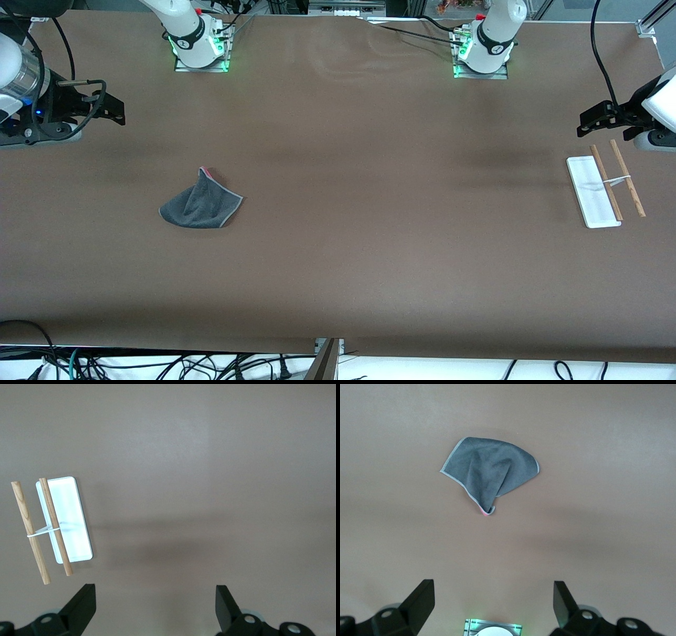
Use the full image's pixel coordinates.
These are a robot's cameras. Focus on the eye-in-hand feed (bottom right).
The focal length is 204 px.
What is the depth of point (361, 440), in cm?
52.1
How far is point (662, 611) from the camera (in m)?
0.685
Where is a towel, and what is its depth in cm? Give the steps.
Pixel: (490, 476)
Edges: (461, 440), (513, 490)
Size in the image = √((513 - 461)² + (490 - 440)²) = 72 px
Real size ≈ 18.4 cm
Depth = focal length · real size / size in the image = 204 · 18.4 / 72 = 52.1 cm
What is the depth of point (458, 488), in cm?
56.2
